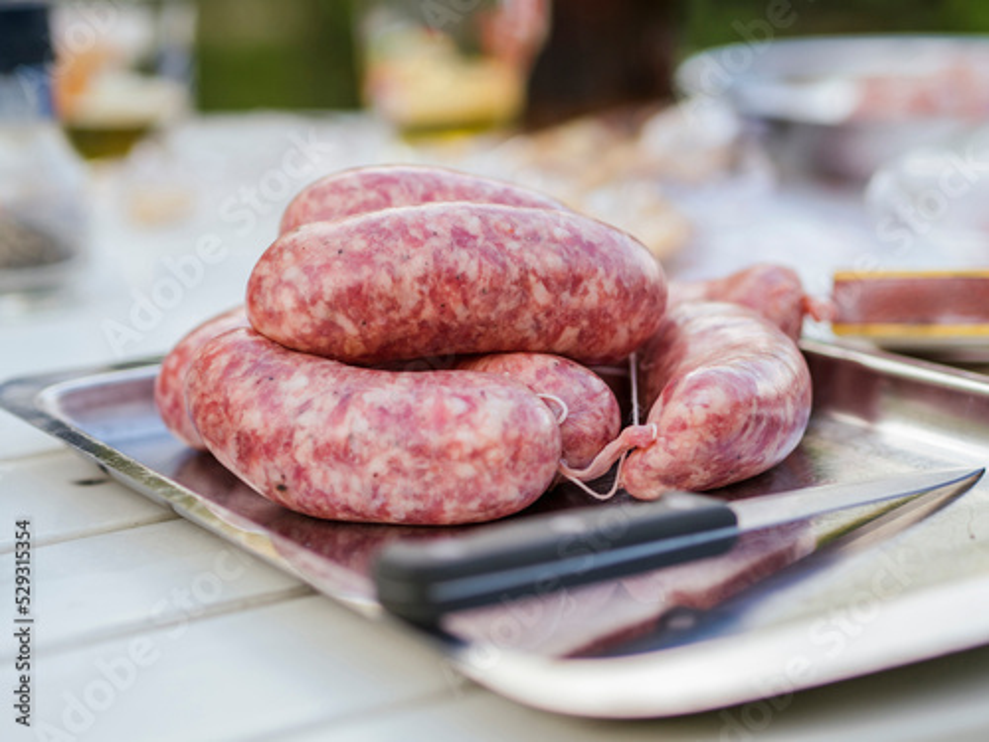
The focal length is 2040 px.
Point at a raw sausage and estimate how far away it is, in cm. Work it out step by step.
Position in the image: (457, 285)
Opposite edges: (248, 285), (663, 285)
Apparent size = 663 − 248 = 415 px
Real size ≈ 13.3 cm
Distance from the camera = focal length × real size ÷ apparent size = 2040 × 13.3 ÷ 415 = 65.4 cm
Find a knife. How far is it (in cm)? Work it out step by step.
Position in the image: (610, 541)
Opposite edges: (378, 588), (984, 469)
Apparent size = √((984 − 378)² + (588 − 469)²) = 618 px
Real size ≈ 16.5 cm
Distance from the camera = focal length × real size ÷ apparent size = 2040 × 16.5 ÷ 618 = 54.5 cm
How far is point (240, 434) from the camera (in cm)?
63.5
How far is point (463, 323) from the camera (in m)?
0.654
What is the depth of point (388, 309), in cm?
64.4
